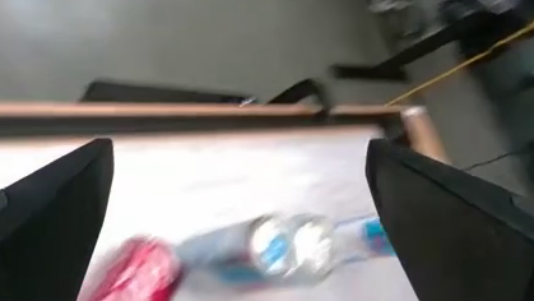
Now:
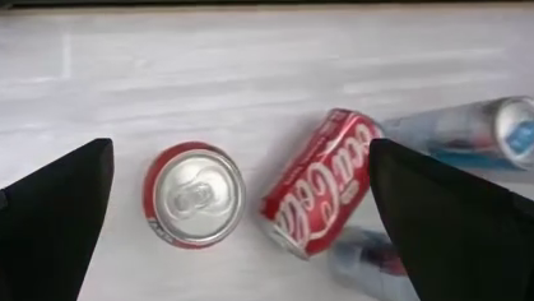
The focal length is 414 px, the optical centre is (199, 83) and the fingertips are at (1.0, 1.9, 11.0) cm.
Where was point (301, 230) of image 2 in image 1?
out of view
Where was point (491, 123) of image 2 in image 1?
[250, 241]
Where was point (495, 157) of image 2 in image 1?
[253, 272]
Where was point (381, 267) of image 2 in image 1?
out of view
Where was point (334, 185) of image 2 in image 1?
out of view
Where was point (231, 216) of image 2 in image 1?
out of view
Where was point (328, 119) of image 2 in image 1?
[121, 251]
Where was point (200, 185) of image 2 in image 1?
out of view
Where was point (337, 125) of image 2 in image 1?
[128, 256]
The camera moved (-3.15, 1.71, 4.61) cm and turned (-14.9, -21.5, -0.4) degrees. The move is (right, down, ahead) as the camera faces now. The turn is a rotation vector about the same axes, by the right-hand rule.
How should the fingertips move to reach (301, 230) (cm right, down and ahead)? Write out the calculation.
In image 1: out of view, so can't triangulate
Depth ≈ 31.1 cm
Right of the camera = (x − centre x) × depth / focal length = (301 − 199) × 31.1 / 414 = 7.7 cm
Down from the camera = (y − centre y) × depth / focal length = (230 − 83) × 31.1 / 414 = 11.0 cm
From the fingertips = (right, down, depth) − fingertips = (7.7, 11.0, 31.1) − (1.0, 1.9, 11.0) = (6.7, 9.1, 20.1) cm
Would closing now pinch that exact spot? no
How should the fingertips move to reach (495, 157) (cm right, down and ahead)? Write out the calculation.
In image 1: (253, 272)
Lens distortion: small
Corrected for the turn = (253, 272) rotated by (14.9, 21.5, 0.4) degrees = (415, 168)
Shift in x = 415 − 495 = -80 px
Pixels from centre = 415 − 199 = 216 px
Depth = (focal length × move right − pixels from centre × move ahead) / shift = (414 × (-3.15) − 216 × 4.61) / (-80) = (-1304.1 − 995.76) / (-80) = -2299.86 / (-80) = 28.7 cm
Right of the camera ≈ 20.7 cm
Down from the camera ≈ 5.2 cm
From the fingertips = (right, down, depth) − fingertips = (20.7, 5.2, 28.7) − (1.0, 1.9, 11.0) = (19.7, 3.3, 17.7) cm
Would closing now pinch that exact spot? no
